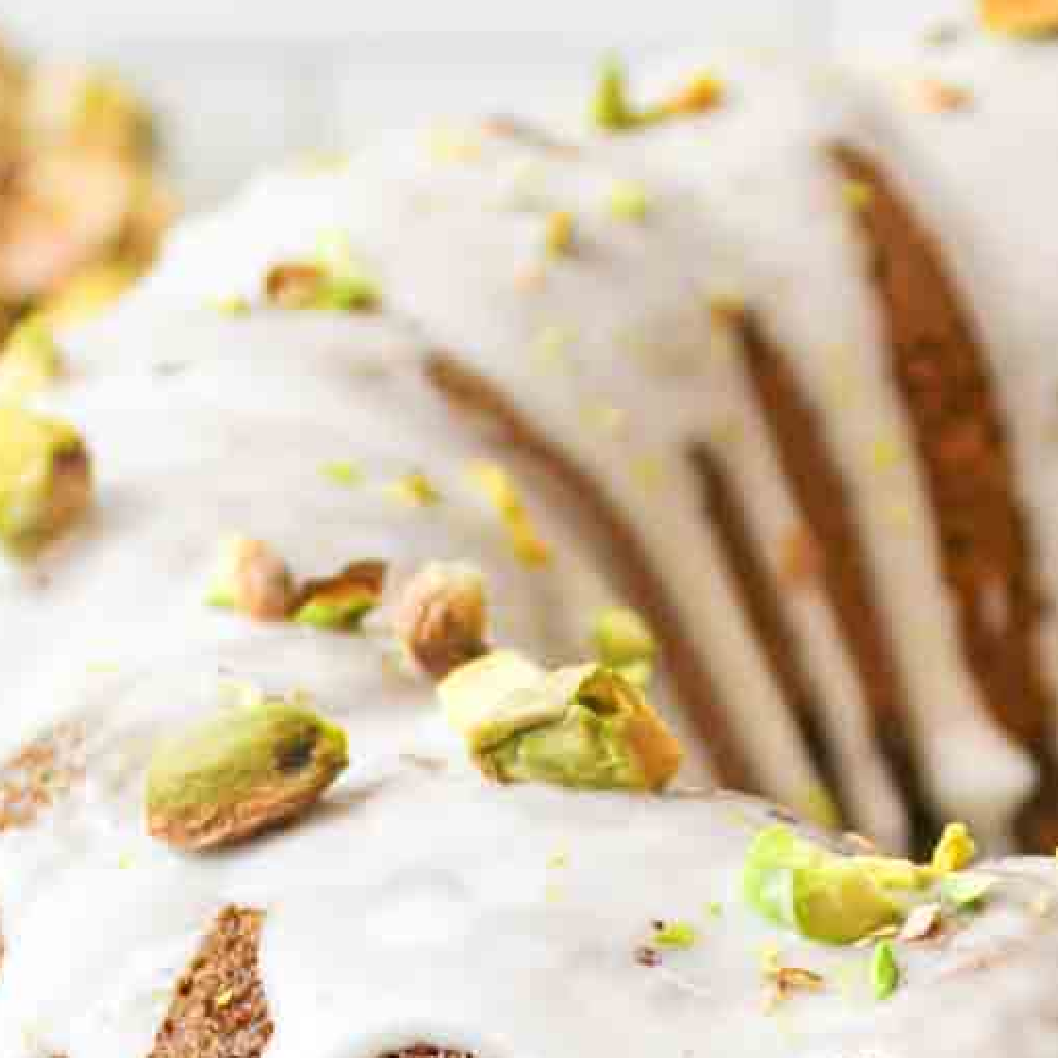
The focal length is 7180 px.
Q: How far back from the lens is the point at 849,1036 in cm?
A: 36.2
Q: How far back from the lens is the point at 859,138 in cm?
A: 45.0
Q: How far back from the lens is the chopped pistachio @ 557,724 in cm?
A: 37.9
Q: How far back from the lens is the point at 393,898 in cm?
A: 37.2
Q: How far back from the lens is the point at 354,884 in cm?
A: 37.3
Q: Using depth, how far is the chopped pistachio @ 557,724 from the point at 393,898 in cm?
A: 1.5
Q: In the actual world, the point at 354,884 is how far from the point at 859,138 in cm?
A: 9.6
